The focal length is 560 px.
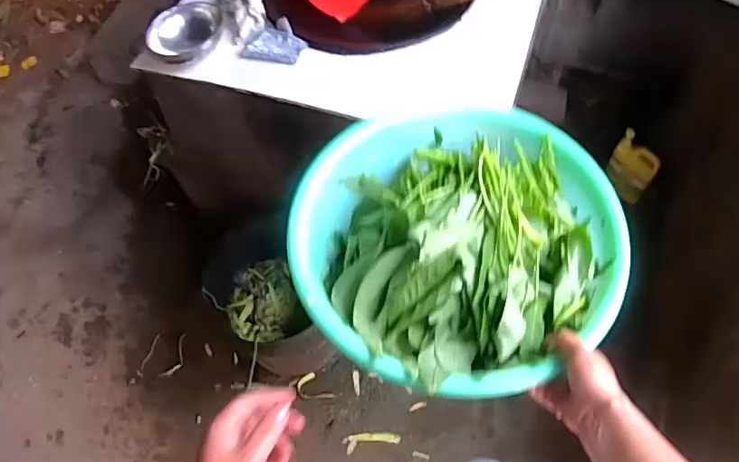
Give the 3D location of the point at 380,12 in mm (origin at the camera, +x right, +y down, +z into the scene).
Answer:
(18, -450, 1079)

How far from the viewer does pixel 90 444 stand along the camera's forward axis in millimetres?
1348

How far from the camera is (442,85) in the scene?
90.1cm

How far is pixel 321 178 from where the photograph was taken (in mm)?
635

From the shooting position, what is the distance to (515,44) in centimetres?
93.5

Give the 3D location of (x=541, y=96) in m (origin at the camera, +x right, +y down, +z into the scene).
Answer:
(0.527, -0.422, 1.631)

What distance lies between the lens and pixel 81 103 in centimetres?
188.0

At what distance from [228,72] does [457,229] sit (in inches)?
21.98

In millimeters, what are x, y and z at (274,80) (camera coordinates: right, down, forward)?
(-160, -252, 898)

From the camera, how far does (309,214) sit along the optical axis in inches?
24.26

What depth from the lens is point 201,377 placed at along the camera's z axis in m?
1.45

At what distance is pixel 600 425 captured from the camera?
0.44m

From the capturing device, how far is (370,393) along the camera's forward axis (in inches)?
55.26
